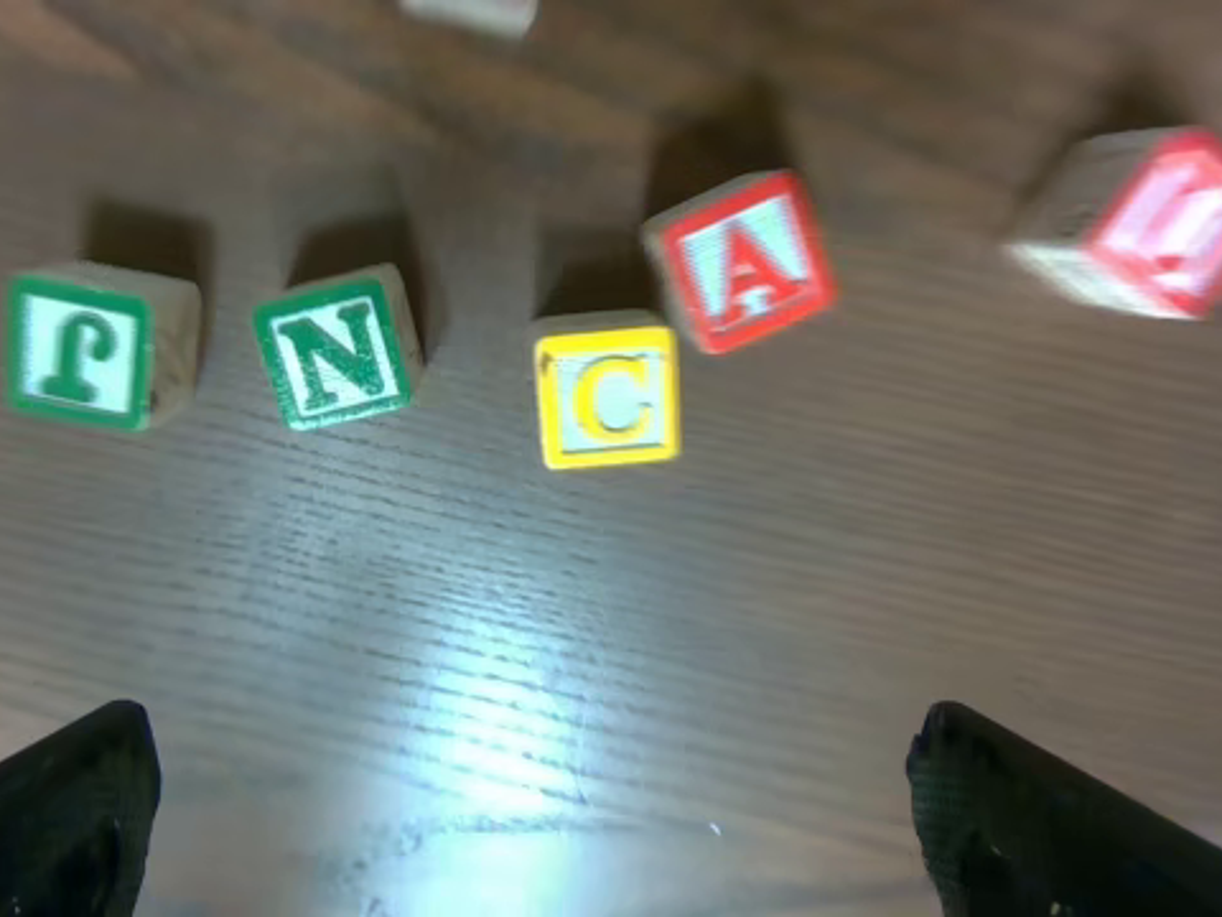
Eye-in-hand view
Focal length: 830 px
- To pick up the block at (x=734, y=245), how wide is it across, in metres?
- To fit around the block at (x=734, y=245), the fingers should spread 0.033 metres.
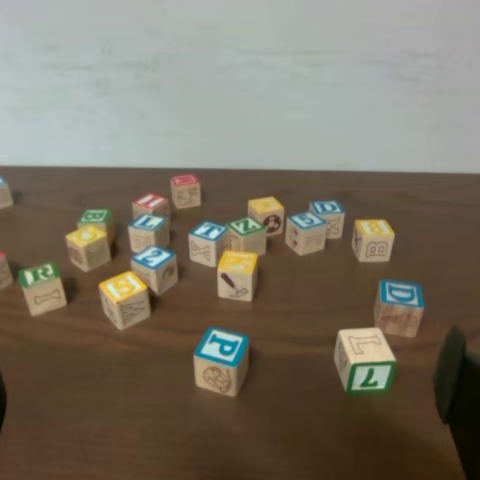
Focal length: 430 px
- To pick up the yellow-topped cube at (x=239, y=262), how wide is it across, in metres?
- To fit around the yellow-topped cube at (x=239, y=262), the fingers should spread 0.033 metres.
